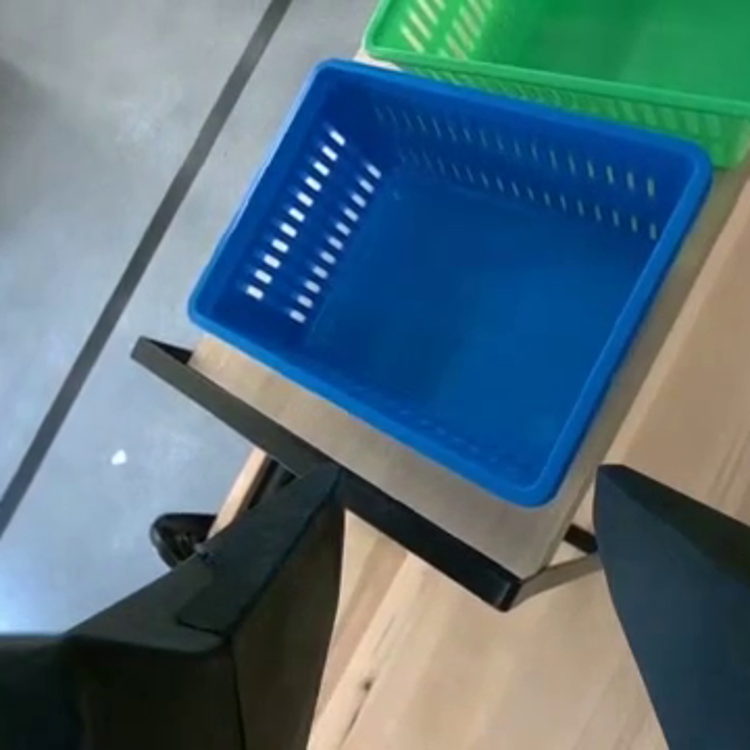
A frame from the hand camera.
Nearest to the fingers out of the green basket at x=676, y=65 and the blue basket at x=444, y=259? blue basket
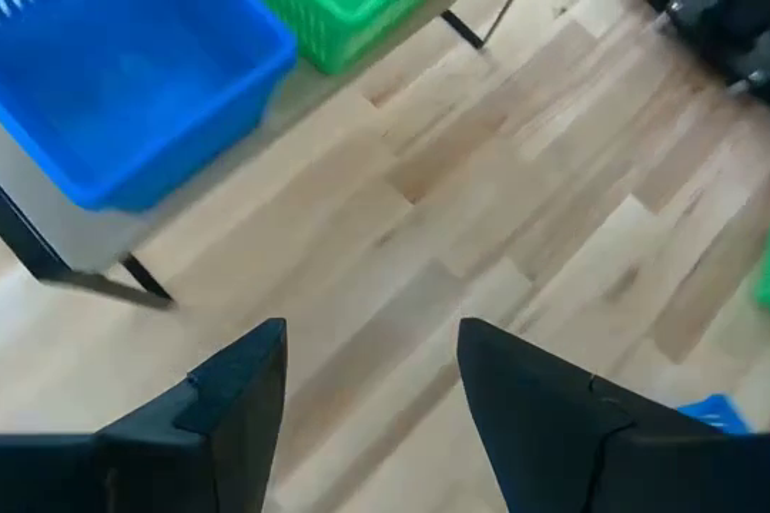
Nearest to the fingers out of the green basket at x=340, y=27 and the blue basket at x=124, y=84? green basket
